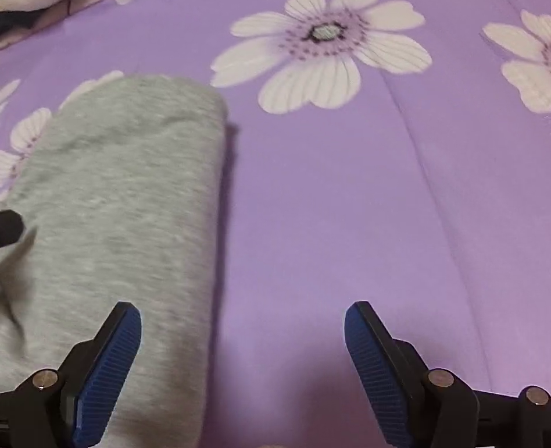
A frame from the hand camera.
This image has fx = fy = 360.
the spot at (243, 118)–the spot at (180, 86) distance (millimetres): 65
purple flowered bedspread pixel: (422, 223)
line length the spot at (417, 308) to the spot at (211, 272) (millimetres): 111
